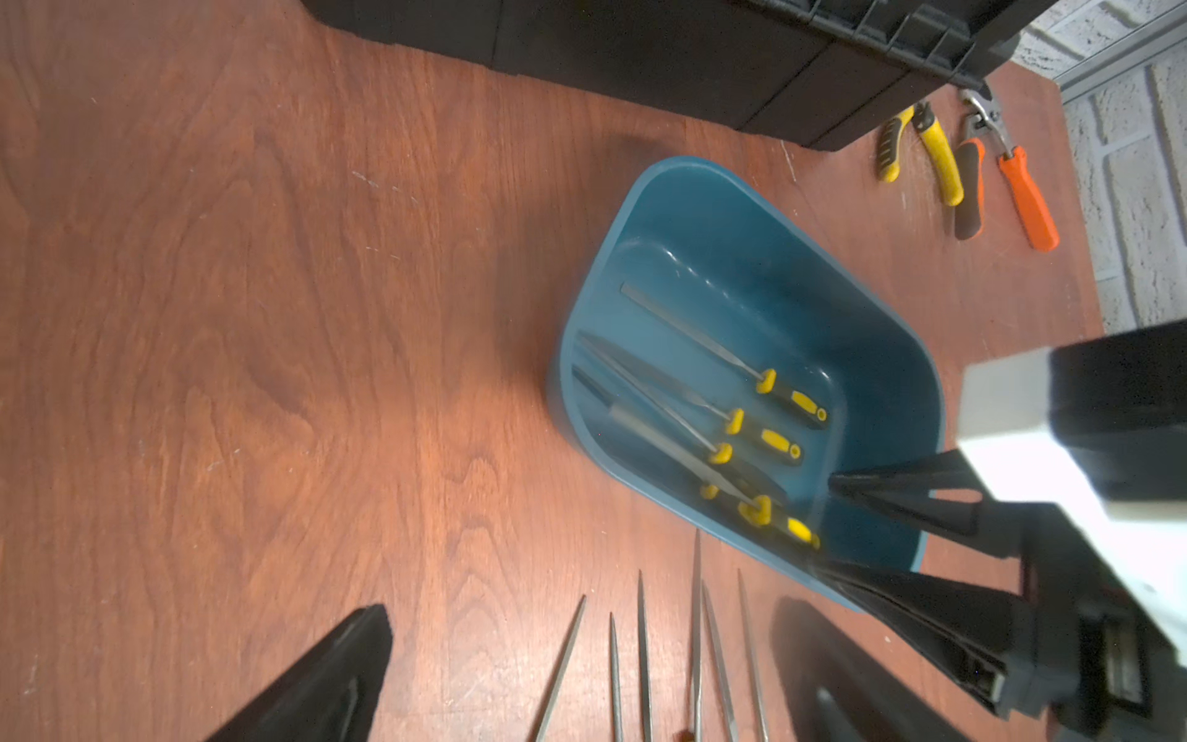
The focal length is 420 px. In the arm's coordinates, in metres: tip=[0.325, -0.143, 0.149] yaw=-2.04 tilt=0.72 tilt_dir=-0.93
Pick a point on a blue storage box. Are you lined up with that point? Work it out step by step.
Blue storage box: at (702, 245)
Going straight down, the gripper lands at: (493, 521)
Error right in the image ≈ 0.125 m
Error up in the image ≈ 0.158 m
Image right, in the arm's axes = (cos(yaw), sin(yaw)) = (cos(-2.04), sin(-2.04)) = (-0.452, -0.892)
Image up, in the arm's axes = (-sin(yaw), cos(yaw)) = (0.892, -0.452)
Move = error right × image right + error up × image up = 0.125 × (-0.452, -0.892) + 0.158 × (0.892, -0.452) = (0.084, -0.183) m
Target = tip + move = (0.325, -0.143) + (0.084, -0.183) = (0.409, -0.326) m
Distance to move = √(0.084² + (-0.183)²) = 0.201 m
Lined up (within 0.02 m)? 0.201 ≥ 0.02, so no
